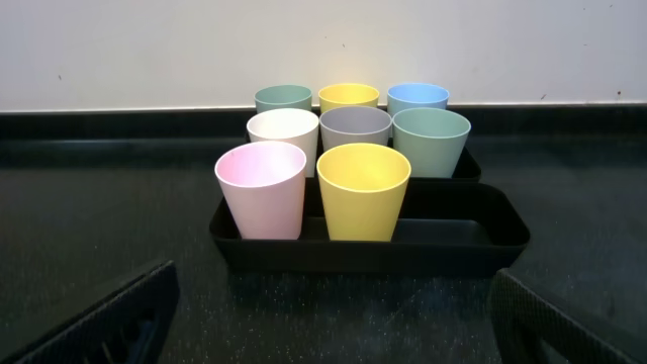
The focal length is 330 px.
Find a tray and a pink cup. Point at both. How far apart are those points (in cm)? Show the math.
Tray: pixel (374, 256), depth: about 26.2 cm
Pink cup: pixel (261, 189), depth: about 24.2 cm
Gap across the image: about 10.2 cm
Depth gap = 26.2 - 24.2 = 2.0 cm
Total distance = sqrt(gap across the image^2 + depth gap^2) = sqrt(10.2^2 + 2.0^2) = 10.4 cm
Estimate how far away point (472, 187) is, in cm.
30.7
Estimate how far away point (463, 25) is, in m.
0.416
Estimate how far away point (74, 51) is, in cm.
46.5
